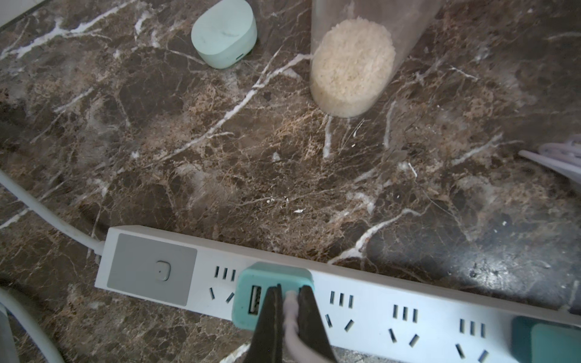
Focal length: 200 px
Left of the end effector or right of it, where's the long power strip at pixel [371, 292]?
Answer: Right, no doubt.
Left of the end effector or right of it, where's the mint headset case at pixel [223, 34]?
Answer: Left, no doubt.
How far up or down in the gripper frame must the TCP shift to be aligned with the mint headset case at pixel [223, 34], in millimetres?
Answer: For the arm to point straight at the mint headset case at pixel [223, 34], its up/down shift in the gripper's frame is 115 mm up.
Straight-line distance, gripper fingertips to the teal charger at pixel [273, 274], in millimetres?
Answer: roughly 16 mm
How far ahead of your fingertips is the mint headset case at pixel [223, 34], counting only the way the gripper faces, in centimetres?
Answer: The mint headset case at pixel [223, 34] is 14.7 cm ahead.
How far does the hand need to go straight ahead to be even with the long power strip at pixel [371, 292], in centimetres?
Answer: I'd say 2.9 cm.
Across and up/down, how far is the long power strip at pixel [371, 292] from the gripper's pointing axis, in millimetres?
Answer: Aligning the claw with the long power strip at pixel [371, 292] in the gripper's own frame takes 57 mm right and 38 mm down.
